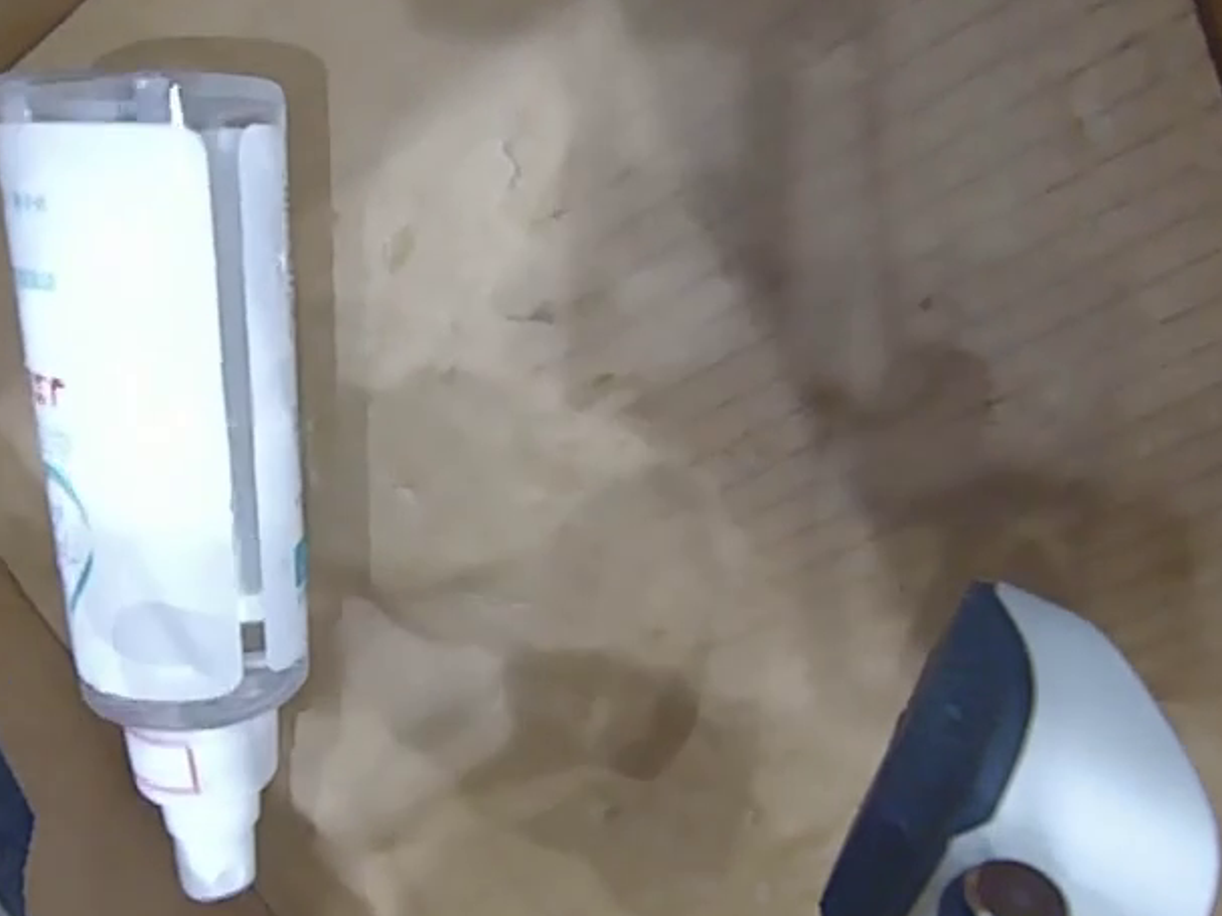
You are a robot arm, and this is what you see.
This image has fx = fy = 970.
(1) How far from the camera would you say the bottle is?
Solution: I'd estimate 127 mm.
(2) Would a ruler show the bottle as wider than 90 mm? Answer yes or no.
Solution: no
